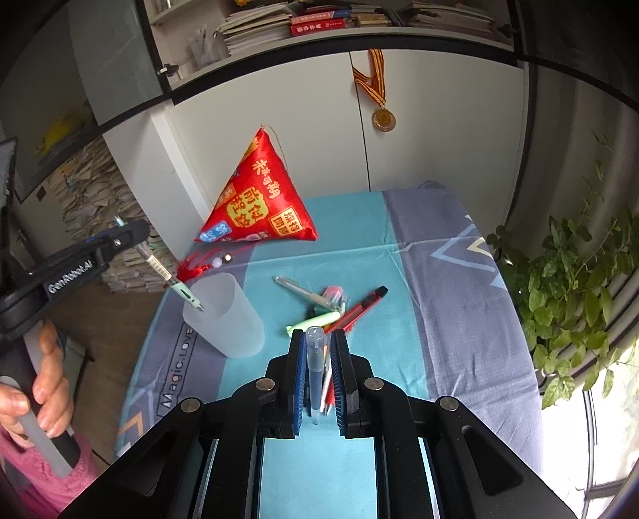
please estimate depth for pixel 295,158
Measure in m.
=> Maybe 0.645 m.
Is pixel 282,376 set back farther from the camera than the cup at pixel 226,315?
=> No.
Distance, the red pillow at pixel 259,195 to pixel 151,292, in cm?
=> About 127.8 cm apart.
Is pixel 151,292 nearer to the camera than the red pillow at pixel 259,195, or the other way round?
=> Looks like the red pillow at pixel 259,195.
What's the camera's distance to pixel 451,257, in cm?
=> Around 33.9 cm.
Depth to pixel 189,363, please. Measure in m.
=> 0.306 m or so.
